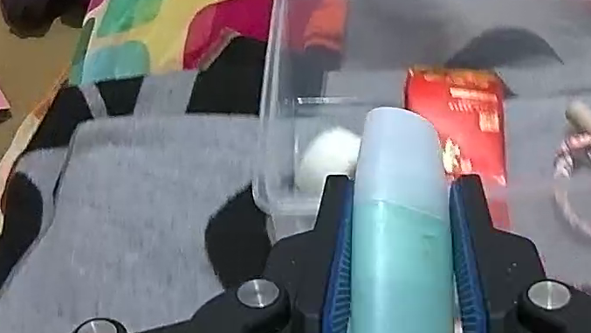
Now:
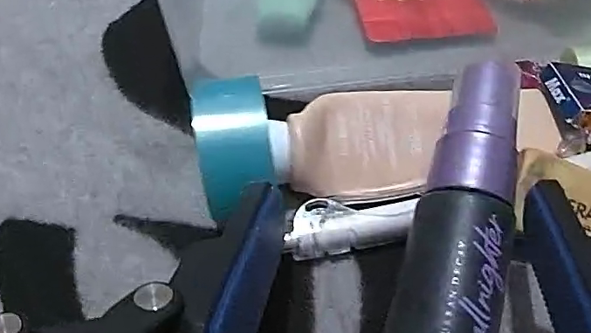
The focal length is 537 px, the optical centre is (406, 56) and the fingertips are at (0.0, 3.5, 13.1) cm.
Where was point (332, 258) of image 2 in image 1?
out of view
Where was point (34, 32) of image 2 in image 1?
[132, 210]
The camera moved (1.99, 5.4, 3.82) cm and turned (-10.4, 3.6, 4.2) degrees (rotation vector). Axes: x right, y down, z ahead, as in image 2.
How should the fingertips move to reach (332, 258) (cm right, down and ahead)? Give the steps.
Match in image 1: out of view, so can't triangulate
Depth ~ 13.9 cm
Right of the camera ~ -2.0 cm
Down from the camera ~ 5.5 cm
Offset = (right, down, depth) - fingertips = (-2.0, 5.5, 13.9) - (0.0, 3.5, 13.1) = (-2.0, 2.0, 0.8) cm
Between the fingers? no
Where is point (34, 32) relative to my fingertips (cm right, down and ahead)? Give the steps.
Match in image 1: (132, 210)
Lens distortion: too large to triangulate
Depth ~ 19.3 cm
Right of the camera ~ -16.2 cm
Down from the camera ~ -1.0 cm
Offset = (right, down, depth) - fingertips = (-16.2, -1.0, 19.3) - (0.0, 3.5, 13.1) = (-16.2, -4.5, 6.2) cm
Between the fingers? no
